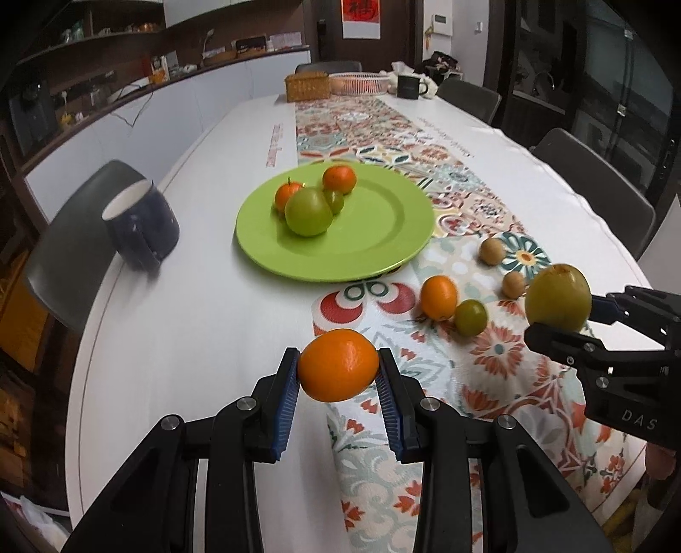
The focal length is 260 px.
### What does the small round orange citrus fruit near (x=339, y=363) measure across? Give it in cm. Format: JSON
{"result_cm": 3.4}

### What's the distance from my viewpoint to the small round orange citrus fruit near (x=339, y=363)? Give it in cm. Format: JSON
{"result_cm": 9.9}

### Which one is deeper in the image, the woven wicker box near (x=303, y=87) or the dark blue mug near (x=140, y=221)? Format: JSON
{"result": "woven wicker box"}

